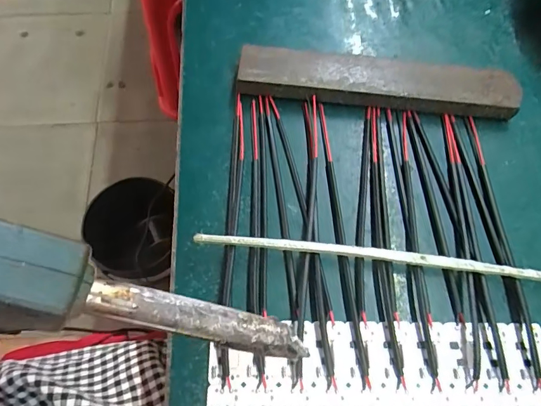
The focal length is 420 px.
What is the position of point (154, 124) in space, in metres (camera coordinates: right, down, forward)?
(-0.296, -0.200, 1.065)

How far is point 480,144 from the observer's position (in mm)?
300

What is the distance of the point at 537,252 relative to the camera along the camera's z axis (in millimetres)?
270

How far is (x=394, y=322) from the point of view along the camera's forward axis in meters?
0.251

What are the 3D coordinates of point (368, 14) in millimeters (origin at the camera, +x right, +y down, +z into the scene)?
(80, -153, 341)

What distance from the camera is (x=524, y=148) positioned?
0.984ft

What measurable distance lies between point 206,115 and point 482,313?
22.4cm

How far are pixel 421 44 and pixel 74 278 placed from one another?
1.012ft

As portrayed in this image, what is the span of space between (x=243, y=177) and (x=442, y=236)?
13.8cm

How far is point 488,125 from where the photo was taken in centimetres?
30.6

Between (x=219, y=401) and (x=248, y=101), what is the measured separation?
201 mm

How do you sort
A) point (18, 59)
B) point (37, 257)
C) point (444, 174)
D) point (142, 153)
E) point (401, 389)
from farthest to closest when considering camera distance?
point (18, 59) → point (142, 153) → point (444, 174) → point (401, 389) → point (37, 257)

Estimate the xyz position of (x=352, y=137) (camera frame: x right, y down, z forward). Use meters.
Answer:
(0.059, -0.047, 0.300)

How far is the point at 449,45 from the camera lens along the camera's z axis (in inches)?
13.11

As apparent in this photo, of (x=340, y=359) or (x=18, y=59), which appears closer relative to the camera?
(x=340, y=359)

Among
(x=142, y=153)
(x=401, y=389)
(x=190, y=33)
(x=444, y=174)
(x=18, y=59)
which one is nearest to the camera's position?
(x=401, y=389)

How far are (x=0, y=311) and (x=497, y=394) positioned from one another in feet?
0.823

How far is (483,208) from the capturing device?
0.929 ft

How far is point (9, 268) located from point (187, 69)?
22.7 cm

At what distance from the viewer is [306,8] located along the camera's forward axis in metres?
0.345

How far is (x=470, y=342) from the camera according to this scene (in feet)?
0.814

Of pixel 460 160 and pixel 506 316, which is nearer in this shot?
pixel 506 316

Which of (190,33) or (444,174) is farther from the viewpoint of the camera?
(190,33)
